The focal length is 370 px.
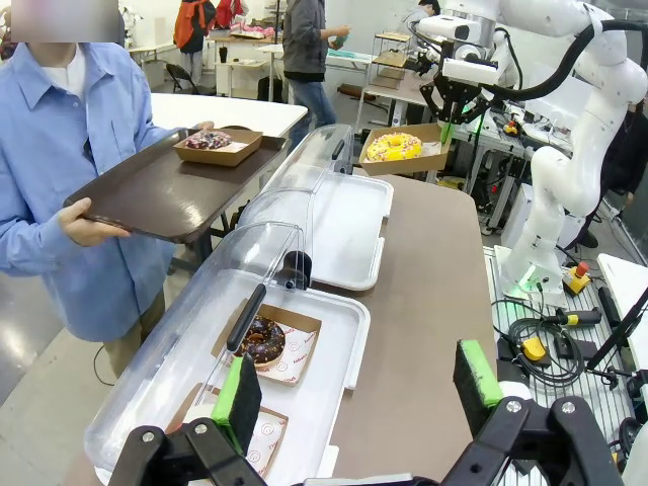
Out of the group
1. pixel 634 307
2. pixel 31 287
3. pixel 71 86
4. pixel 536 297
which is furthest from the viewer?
pixel 31 287

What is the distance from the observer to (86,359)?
4.578 ft

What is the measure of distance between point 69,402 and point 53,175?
129.3cm

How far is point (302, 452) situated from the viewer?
43.9 cm

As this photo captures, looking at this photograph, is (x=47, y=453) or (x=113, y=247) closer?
(x=113, y=247)

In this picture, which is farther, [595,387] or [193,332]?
[595,387]

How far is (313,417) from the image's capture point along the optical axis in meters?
0.48

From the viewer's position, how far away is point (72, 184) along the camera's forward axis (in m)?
0.47

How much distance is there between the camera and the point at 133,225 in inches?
16.55

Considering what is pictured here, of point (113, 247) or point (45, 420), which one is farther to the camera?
point (45, 420)

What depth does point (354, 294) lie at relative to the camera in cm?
69.9

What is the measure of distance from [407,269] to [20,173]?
74.7cm

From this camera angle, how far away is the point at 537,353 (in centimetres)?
75.7

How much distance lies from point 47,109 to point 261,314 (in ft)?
1.59

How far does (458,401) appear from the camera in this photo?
1.748 feet

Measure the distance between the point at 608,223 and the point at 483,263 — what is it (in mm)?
3571

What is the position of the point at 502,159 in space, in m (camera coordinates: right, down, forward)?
(1.486, -0.739, 2.743)

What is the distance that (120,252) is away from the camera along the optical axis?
616 millimetres

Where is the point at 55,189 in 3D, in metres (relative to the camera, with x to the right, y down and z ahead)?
(-0.412, -0.090, 0.452)

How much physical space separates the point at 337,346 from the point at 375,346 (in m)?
0.07

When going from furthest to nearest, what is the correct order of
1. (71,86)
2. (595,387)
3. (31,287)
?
(31,287) → (595,387) → (71,86)

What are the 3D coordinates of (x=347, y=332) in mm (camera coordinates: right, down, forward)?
(41, 143, 612)

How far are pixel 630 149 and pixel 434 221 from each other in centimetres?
173.3
